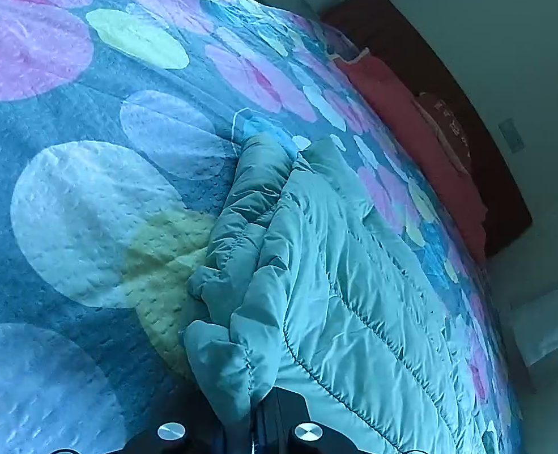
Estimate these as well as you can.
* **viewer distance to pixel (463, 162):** 48.2 inches
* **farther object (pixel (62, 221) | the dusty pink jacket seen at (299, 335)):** not in this picture
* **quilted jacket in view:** yes
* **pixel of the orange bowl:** orange bowl not found
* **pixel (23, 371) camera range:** 3.3 inches
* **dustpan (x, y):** not found
